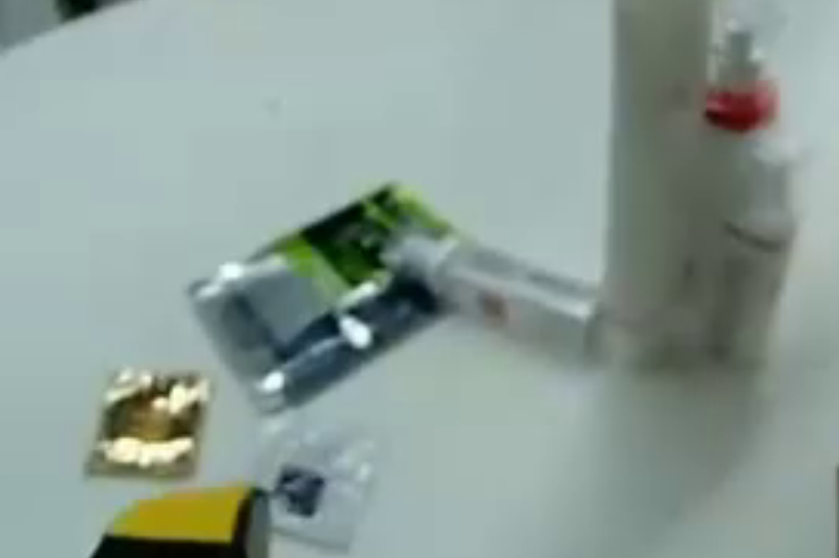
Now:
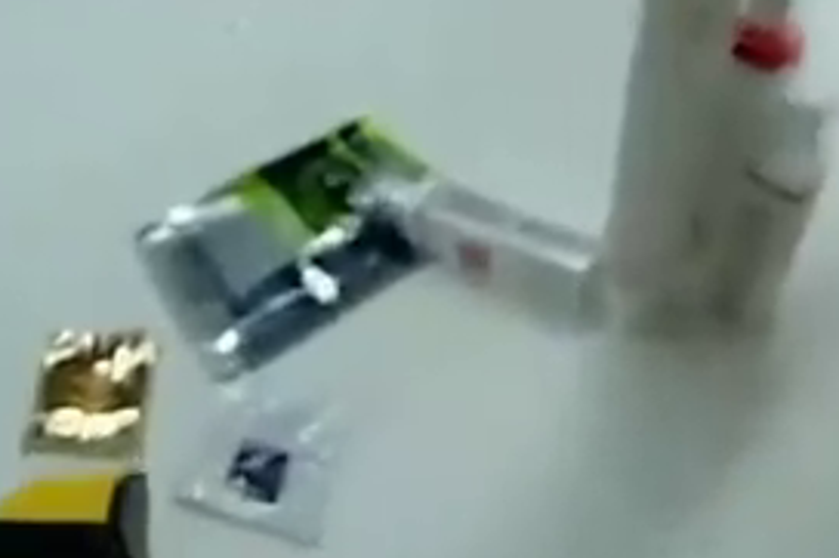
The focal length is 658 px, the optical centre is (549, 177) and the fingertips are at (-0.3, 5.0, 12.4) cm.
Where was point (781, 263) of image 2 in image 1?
[766, 304]
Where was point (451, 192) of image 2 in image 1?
[471, 250]
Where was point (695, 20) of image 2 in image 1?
[668, 92]
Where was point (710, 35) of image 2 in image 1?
[686, 103]
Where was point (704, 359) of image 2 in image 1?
[700, 391]
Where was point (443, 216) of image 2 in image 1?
[462, 271]
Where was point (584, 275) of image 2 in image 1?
[587, 321]
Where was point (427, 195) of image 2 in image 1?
[449, 253]
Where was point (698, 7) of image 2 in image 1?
[669, 82]
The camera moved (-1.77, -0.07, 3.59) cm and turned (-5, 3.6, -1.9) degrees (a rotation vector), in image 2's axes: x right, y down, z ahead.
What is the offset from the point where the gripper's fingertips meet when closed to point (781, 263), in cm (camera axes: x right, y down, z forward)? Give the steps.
Match in image 1: (766, 304)
Lens distortion: small
Without the rotation = (766, 304) rotated by (5, -3.6, 1.9) degrees = (715, 250)
Disparity in x = 715 - 781 = -66 px
Pixels from centre = 715 - 549 = 166 px
Depth = (focal length · move right - pixels from centre · move ahead) / disparity = (658 · (-1.77) - 166 · 3.59) / (-66) = (-1164.66 - 595.94) / (-66) = -1760.6 / (-66) = 26.7 cm
Right of the camera ≈ 10.0 cm
Down from the camera ≈ 3.7 cm
From the fingertips = (right, down, depth) - fingertips = (10.0, 3.7, 26.7) - (-0.3, 5.0, 12.4) = (10.3, -1.3, 14.3) cm
Would the fingertips close on that exact spot? no
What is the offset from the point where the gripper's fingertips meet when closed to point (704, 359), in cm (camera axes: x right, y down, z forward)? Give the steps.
Match in image 1: (700, 391)
Lens distortion: small
Without the rotation = (700, 391) rotated by (5, -3.6, 1.9) degrees = (648, 331)
Disparity in x = 648 - 704 = -56 px
Pixels from centre = 648 - 549 = 99 px
Depth = (focal length · move right - pixels from centre · move ahead) / disparity = (658 · (-1.77) - 99 · 3.59) / (-56) = (-1164.66 - 355.41) / (-56) = -1520.07 / (-56) = 27.1 cm
Right of the camera ≈ 6.7 cm
Down from the camera ≈ 7.9 cm
From the fingertips = (right, down, depth) - fingertips = (6.7, 7.9, 27.1) - (-0.3, 5.0, 12.4) = (7.0, 2.9, 14.7) cm
Would the fingertips close on that exact spot? no
